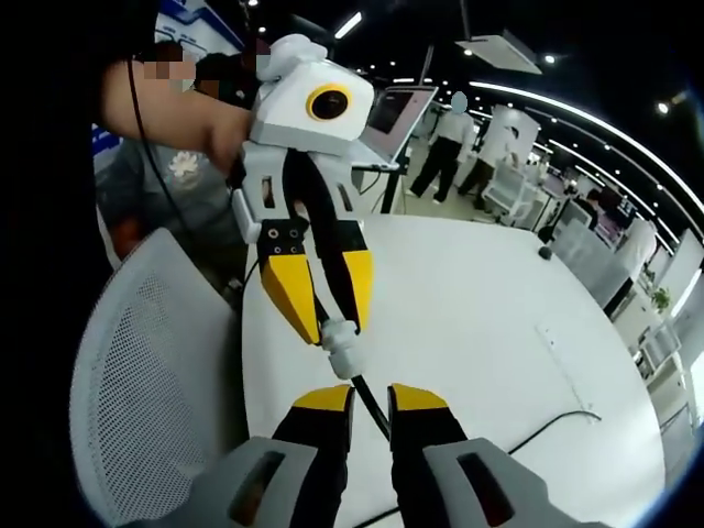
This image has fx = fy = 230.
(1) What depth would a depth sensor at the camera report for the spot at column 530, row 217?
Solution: Its depth is about 276.7 cm.
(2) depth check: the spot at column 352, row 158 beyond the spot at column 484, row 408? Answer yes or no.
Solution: yes
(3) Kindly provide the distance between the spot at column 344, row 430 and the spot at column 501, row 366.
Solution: About 37.7 cm apart.
